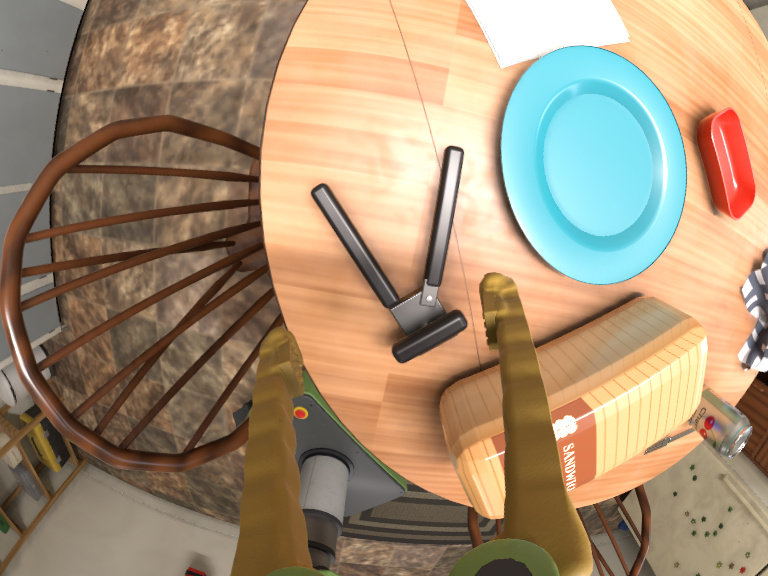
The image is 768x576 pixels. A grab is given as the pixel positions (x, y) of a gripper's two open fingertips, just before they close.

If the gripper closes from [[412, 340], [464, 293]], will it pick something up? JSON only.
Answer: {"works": false, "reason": "finger_hits_object"}

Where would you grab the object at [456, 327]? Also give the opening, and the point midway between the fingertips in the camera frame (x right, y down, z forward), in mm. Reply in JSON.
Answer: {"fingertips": [[390, 352], [459, 292]], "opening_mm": 83, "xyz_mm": [36, 32, 295]}

